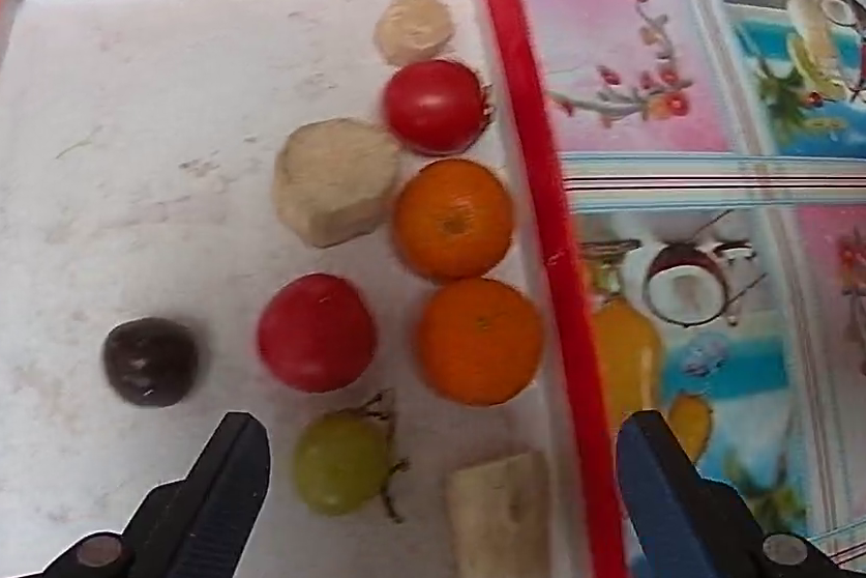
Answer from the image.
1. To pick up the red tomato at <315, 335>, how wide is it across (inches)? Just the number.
1.2
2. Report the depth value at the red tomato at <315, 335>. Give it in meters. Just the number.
0.161
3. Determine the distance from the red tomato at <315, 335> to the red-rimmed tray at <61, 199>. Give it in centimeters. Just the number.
10.5
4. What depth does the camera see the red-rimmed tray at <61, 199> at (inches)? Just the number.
7.3
